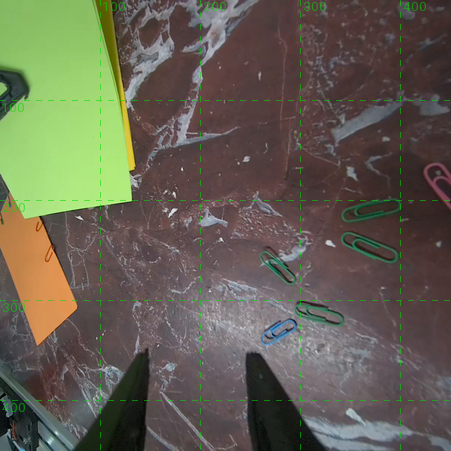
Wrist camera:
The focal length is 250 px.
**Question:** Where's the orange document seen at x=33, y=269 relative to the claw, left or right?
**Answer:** left

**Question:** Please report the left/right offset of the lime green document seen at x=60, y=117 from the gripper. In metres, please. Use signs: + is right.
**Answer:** -0.134

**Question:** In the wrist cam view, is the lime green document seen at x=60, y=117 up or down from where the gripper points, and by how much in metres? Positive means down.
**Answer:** -0.063

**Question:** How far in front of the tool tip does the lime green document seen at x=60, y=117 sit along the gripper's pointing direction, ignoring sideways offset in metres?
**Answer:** 0.201

